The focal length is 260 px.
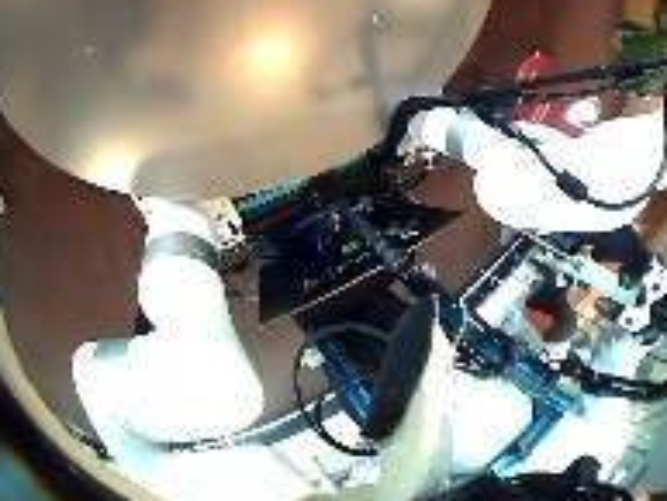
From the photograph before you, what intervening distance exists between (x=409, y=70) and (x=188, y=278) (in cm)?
38.9

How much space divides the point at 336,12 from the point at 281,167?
21.4 centimetres

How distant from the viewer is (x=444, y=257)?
2384 mm

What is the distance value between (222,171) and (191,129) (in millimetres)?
64

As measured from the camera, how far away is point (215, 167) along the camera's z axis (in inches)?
12.26

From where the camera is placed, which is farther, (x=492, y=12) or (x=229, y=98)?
(x=492, y=12)

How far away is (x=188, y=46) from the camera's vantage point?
20.6cm

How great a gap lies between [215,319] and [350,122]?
287 mm

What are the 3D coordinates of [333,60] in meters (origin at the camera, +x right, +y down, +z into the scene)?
(-0.011, -0.226, 0.267)

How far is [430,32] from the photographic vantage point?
0.28 metres

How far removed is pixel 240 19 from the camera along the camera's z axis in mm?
202

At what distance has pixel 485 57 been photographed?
1.13 m

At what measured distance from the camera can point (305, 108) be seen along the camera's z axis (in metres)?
0.30

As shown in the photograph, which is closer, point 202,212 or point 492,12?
point 202,212

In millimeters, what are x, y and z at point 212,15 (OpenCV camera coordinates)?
(-146, -215, 191)

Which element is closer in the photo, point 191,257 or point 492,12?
point 191,257

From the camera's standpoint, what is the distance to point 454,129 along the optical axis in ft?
1.15

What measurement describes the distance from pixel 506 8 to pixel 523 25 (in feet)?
0.98

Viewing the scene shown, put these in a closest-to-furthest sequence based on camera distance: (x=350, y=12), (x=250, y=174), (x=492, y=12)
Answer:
(x=350, y=12) < (x=250, y=174) < (x=492, y=12)

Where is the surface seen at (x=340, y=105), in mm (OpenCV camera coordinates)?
(2, -187, 313)

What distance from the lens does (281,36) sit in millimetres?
228

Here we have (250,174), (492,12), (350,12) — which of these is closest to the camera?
(350,12)

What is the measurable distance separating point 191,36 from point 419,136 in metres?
0.39
